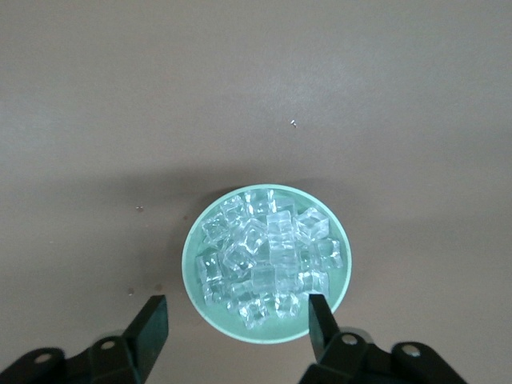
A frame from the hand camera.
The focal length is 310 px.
1. Tell me the horizontal and vertical moves to align the end effector with the bowl at column 276, row 330. I need it in mm.
28 millimetres to the right / 68 millimetres down.
2. Is the ice at column 312, row 224 located at the right of the gripper, in this picture? Return a boolean.
True
3. Where does the ice at column 312, row 224 lie vertically with respect to the gripper's line of approach, according to the wrist camera in mm?
25 millimetres up.
4. How far does the hand have to reach forward to get level with the ice at column 312, row 224 in mm?
About 89 millimetres.
